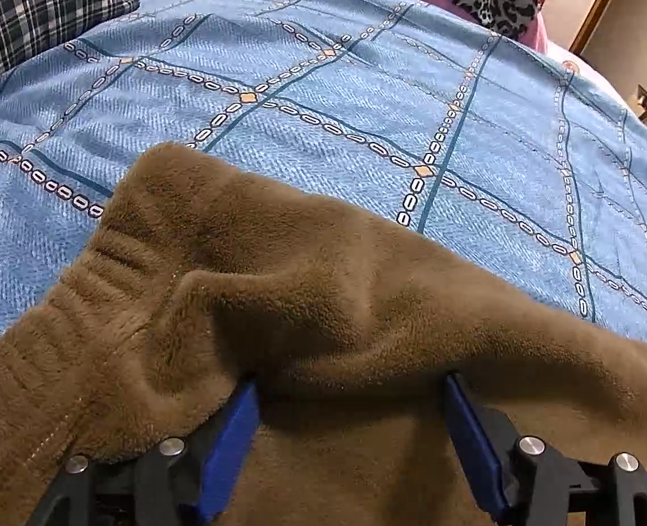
- nearest pick (the surface at column 127, row 52, the surface at column 391, row 44): the surface at column 127, row 52
- estimated depth of the surface at column 537, row 317: 10.1 cm
- the surface at column 418, row 210 depth value: 19.4 cm
- camera range to the surface at column 396, row 114: 24.9 cm
- z offset the surface at column 600, row 245 from the surface at column 328, row 494: 13.5 cm
